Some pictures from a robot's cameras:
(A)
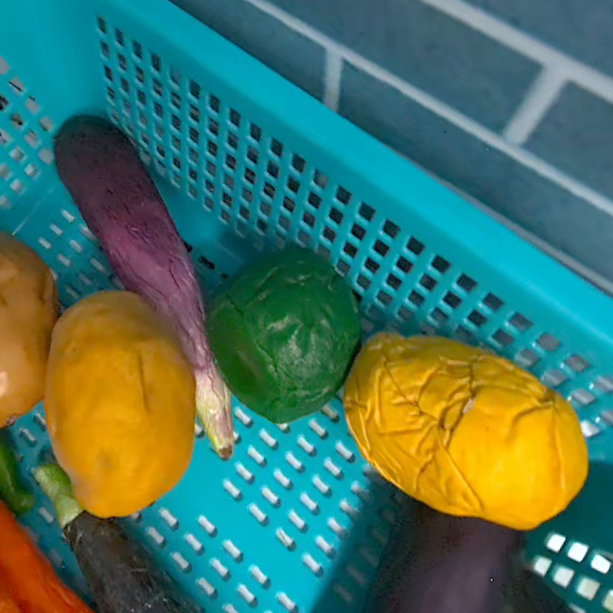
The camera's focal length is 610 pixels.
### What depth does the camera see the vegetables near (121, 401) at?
approximately 24.1 centimeters

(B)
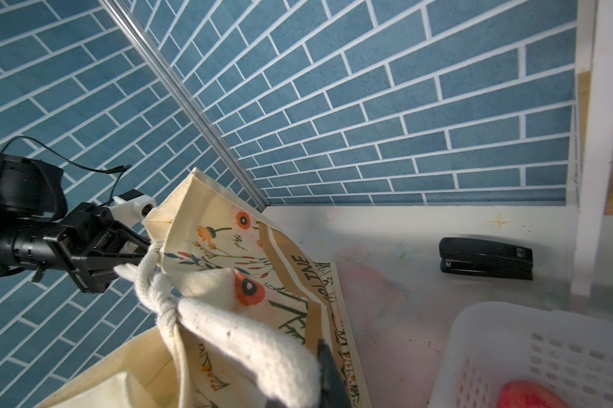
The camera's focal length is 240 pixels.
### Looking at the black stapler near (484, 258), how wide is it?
approximately 4.9 centimeters

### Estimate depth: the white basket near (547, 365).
approximately 20.2 centimeters

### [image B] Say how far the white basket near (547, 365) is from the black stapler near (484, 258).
approximately 13.6 centimeters

